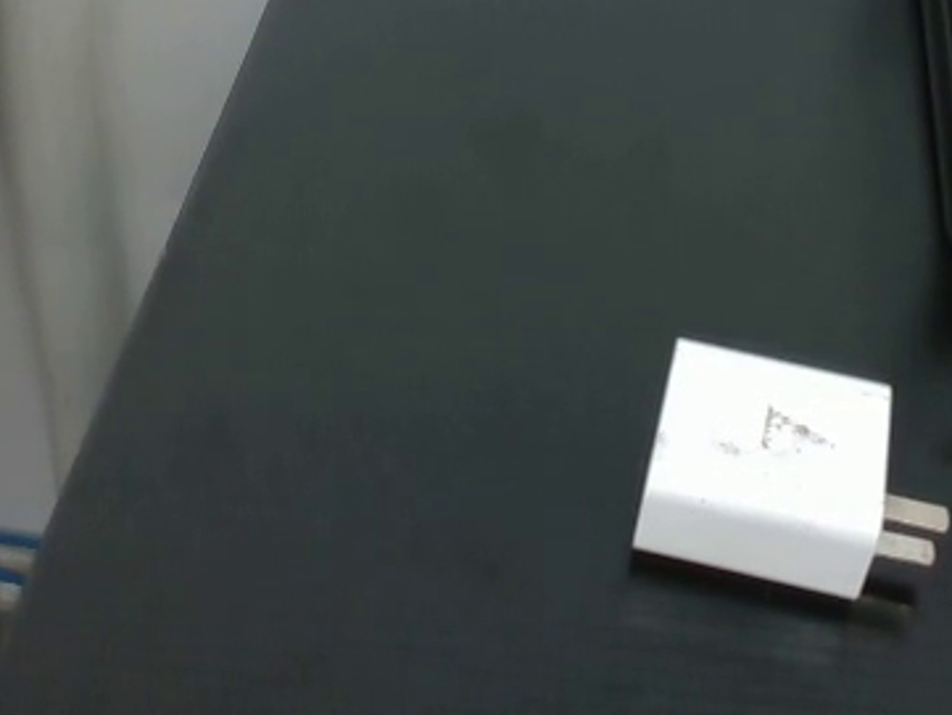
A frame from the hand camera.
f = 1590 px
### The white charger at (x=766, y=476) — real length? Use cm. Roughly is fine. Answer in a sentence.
The span of the white charger at (x=766, y=476) along its longest direction is 7cm.

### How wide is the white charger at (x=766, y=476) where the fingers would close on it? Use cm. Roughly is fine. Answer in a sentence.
The width of the white charger at (x=766, y=476) is 5cm.

